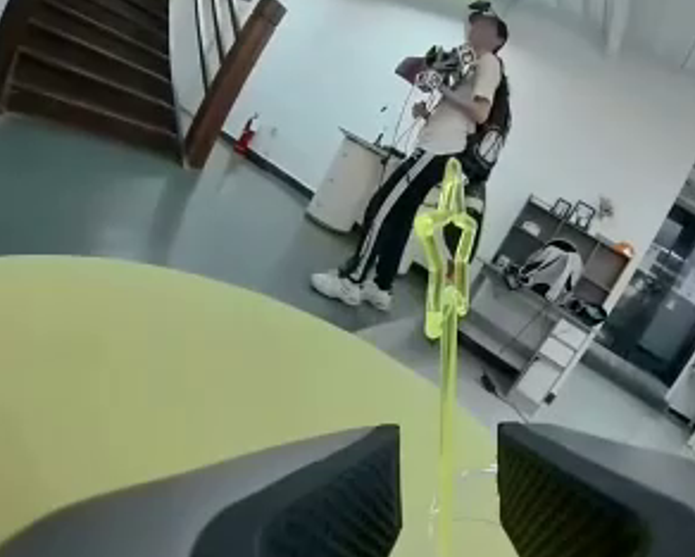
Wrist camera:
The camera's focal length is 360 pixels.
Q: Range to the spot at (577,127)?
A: 2.11 m
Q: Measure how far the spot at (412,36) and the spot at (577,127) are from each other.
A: 1.71 m
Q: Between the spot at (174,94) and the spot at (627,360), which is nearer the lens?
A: the spot at (174,94)
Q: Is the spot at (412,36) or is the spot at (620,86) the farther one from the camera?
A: the spot at (412,36)
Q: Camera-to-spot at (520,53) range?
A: 2.30 m
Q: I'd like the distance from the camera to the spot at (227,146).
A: 3.68 m
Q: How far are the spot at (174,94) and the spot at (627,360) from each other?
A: 5.07 m
